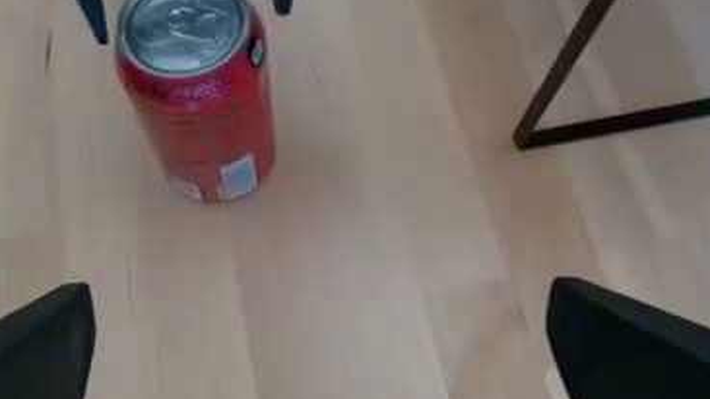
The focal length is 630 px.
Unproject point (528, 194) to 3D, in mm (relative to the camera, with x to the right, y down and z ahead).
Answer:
(93, -2, 362)

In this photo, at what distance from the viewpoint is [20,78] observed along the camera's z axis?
0.373 m

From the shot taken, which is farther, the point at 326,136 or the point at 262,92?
the point at 326,136

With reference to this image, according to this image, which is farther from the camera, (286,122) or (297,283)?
(286,122)

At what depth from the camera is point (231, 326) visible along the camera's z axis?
1.055ft

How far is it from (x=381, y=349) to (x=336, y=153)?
0.371 ft

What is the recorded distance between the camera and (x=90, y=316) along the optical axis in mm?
103

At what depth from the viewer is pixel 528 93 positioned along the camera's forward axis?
0.389 m

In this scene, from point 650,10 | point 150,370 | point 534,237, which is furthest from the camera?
point 650,10

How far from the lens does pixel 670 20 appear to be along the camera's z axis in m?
0.416

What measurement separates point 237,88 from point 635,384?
198 mm

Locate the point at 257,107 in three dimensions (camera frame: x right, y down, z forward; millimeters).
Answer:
(-44, -41, 281)

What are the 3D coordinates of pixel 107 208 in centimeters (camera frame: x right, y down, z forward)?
(-14.0, 0.5, 34.2)

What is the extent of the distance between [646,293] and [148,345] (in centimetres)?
25.7

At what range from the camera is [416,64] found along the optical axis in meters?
0.393

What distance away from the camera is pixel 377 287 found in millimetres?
335

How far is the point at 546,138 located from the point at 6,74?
32.8cm

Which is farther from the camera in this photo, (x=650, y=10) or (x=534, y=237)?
(x=650, y=10)

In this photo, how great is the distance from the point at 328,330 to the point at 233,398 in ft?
0.193

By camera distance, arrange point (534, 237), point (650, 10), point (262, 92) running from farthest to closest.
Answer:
1. point (650, 10)
2. point (534, 237)
3. point (262, 92)

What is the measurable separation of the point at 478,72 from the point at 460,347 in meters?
0.165

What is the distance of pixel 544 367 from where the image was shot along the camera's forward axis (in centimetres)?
32.5

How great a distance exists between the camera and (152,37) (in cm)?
24.0
